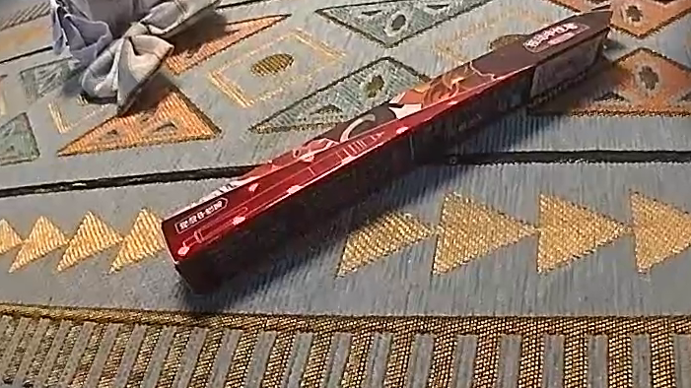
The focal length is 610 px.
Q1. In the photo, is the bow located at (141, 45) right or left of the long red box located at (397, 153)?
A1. Left

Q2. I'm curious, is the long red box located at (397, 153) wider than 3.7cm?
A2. No

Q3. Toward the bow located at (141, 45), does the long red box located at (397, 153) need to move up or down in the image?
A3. Up

